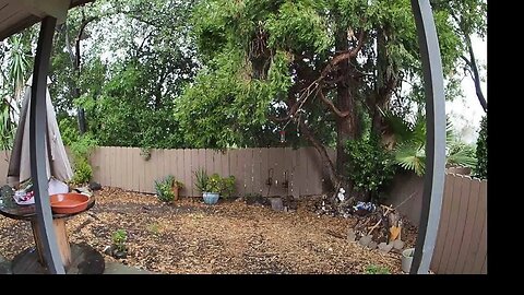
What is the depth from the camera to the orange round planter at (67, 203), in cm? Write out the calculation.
Edge pixels: (50, 204), (90, 200)
Physical size across the view ~ 26.6 cm
Apparent size = sqrt((90 - 50)**2 + (204 - 200)**2) = 40 px
Focal length ~ 400 px
Depth = focal length * physical size / apparent size = 400 * 26.6 / 40 = 266.0 cm
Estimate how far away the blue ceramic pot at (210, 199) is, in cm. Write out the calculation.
Edge pixels: (202, 197), (219, 197)
Physical size across the view ~ 24.9 cm
Apparent size = 219 - 202 = 17 px
Depth = focal length * physical size / apparent size = 400 * 24.9 / 17 = 585.9 cm
